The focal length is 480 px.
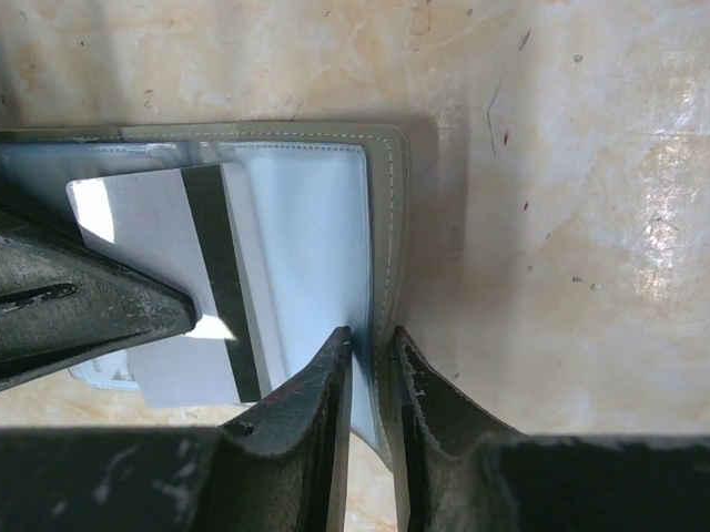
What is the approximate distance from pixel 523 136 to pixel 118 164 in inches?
4.80

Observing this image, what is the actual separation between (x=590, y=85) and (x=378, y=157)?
0.055m

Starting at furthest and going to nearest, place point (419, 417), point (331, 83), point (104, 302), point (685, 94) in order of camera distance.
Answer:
point (104, 302) > point (331, 83) > point (685, 94) > point (419, 417)

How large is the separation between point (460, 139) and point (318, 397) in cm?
7.7

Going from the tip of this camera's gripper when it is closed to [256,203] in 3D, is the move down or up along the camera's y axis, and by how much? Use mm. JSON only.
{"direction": "up", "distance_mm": 41}

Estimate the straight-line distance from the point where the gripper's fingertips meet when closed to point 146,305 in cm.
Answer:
7.4

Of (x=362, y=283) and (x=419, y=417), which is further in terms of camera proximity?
(x=362, y=283)

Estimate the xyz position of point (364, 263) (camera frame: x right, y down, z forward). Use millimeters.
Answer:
(3, -1, 141)

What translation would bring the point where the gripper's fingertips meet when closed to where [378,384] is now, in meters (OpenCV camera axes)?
(0.002, 0.016, 0.003)

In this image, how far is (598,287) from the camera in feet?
0.417

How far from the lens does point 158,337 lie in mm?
165

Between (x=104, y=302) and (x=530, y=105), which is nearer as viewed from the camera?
(x=530, y=105)

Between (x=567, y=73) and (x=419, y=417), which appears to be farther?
(x=567, y=73)

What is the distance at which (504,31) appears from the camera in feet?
0.374

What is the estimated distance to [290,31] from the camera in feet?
0.433

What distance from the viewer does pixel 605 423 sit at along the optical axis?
0.140 m

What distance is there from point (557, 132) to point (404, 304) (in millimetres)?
66

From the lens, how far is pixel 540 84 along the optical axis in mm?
115

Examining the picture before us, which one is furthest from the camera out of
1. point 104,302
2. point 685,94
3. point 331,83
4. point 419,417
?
point 104,302

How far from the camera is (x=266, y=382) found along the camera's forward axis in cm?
17.7

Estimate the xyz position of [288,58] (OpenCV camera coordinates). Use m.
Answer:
(-0.018, -0.058, 0.135)

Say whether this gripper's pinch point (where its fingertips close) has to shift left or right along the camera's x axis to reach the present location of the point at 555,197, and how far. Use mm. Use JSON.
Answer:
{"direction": "right", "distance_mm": 47}

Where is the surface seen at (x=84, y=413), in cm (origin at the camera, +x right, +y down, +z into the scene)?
(-12.4, 6.8, 22.7)

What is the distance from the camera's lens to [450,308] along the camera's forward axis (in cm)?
14.5

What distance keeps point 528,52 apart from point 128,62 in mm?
120

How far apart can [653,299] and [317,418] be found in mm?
98

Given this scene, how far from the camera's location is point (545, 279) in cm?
13.2
